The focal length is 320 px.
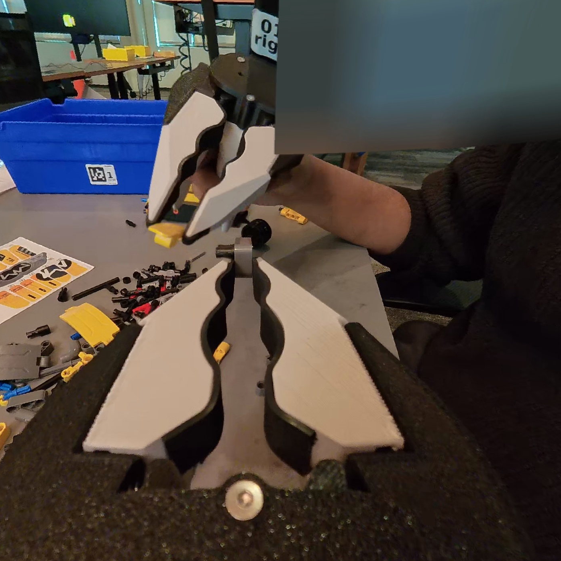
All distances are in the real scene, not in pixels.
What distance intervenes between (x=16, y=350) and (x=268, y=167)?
0.213 meters

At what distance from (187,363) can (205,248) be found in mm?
311

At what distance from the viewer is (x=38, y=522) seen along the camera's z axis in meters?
0.046

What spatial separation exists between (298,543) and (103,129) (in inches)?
20.09

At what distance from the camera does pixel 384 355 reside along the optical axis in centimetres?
8.8

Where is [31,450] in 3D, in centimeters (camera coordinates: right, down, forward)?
(-4.9, 3.3, 5.6)

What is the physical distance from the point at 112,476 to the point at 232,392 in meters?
0.175

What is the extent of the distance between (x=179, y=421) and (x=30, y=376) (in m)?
0.213

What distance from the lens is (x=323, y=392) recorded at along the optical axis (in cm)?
7.5

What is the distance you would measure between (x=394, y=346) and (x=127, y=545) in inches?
10.21

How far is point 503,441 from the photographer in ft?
0.741

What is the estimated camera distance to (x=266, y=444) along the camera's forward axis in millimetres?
196

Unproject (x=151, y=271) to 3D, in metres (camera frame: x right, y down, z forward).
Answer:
(-0.137, -0.009, 0.323)

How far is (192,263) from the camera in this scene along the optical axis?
351 millimetres

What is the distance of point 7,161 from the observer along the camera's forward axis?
42.8 centimetres

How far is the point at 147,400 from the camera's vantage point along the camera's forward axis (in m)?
0.068

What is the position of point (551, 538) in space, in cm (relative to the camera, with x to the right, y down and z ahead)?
(14.0, 13.7, 18.3)

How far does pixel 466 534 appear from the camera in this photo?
0.054 meters
